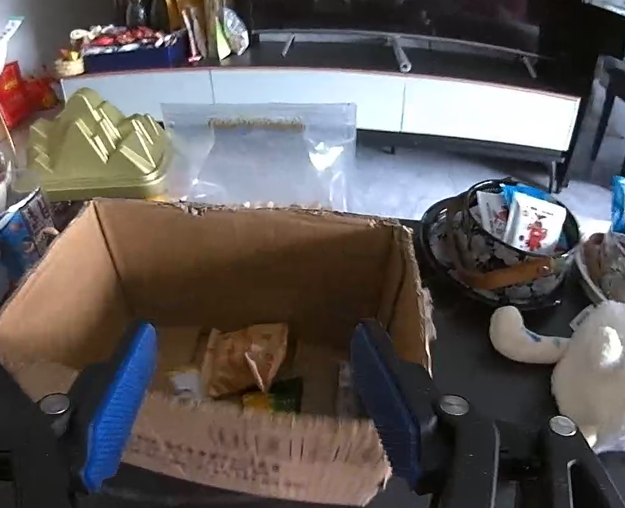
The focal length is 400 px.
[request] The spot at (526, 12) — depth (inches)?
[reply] 47.1 inches from the camera.
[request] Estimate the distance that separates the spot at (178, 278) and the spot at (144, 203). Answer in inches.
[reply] Straight line: 2.9 inches.
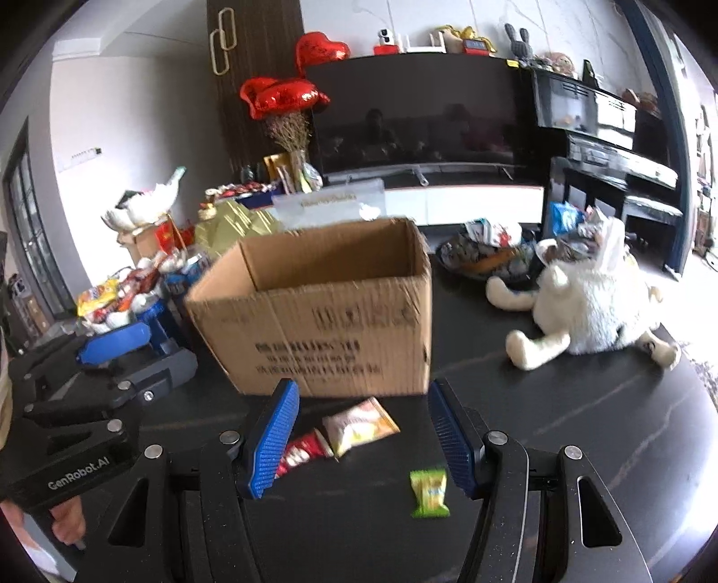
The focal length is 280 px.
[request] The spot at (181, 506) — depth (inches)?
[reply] 2.1 inches from the camera.
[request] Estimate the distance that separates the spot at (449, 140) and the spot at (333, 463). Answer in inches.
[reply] Straight line: 65.2 inches.
